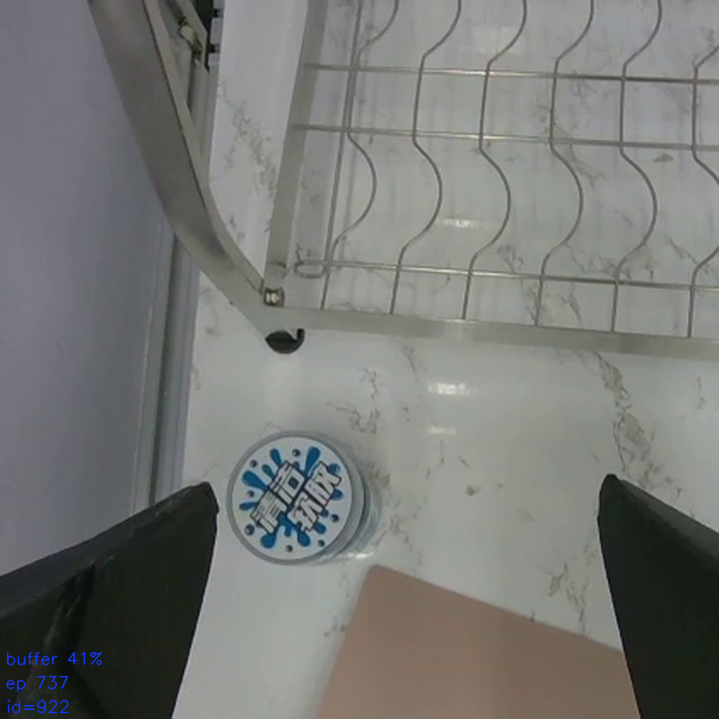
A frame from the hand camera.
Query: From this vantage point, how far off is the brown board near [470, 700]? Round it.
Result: The depth of the brown board near [470, 700] is 35 cm.
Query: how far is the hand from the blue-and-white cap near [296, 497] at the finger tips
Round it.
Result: From the fingertips, the distance to the blue-and-white cap near [296, 497] comes to 18 cm.
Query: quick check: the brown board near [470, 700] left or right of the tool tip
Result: With respect to the fingers, the brown board near [470, 700] is located on the right.
